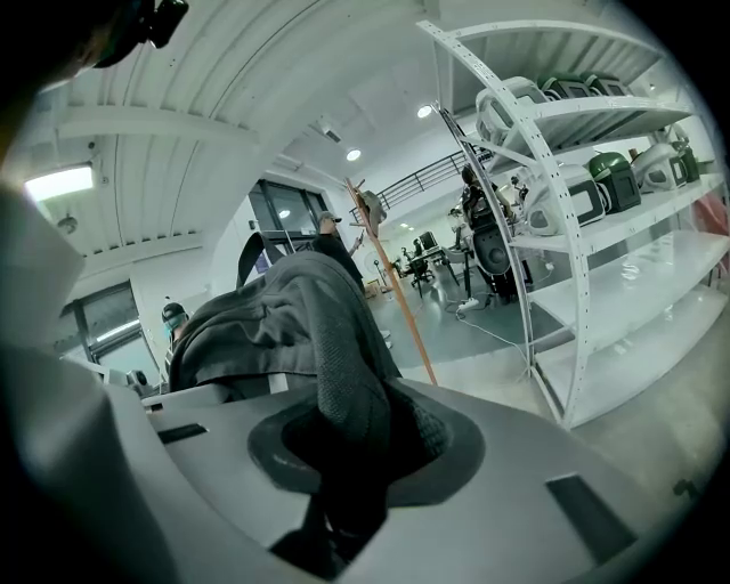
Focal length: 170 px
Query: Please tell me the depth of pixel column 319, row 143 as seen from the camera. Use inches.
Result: 154.7 inches
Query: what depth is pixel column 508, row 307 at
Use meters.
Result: 1.437 meters
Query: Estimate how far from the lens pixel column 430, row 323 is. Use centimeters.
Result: 204.6 centimeters
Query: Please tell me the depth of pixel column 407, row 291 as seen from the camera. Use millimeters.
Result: 4315 millimeters
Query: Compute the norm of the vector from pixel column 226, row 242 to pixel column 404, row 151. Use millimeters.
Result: 6095 millimeters
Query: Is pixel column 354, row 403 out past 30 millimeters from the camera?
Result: Yep
